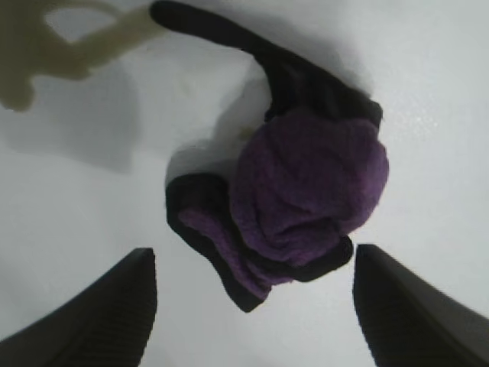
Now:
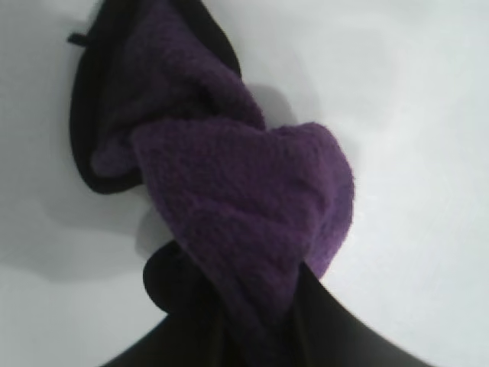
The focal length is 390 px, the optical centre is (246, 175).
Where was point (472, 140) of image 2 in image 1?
out of view
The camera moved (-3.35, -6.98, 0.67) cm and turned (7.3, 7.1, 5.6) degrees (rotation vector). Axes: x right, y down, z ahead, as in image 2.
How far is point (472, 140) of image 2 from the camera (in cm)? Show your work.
Same point in image 1: out of view, so can't triangulate
Depth by eye ≈ 16.8 cm
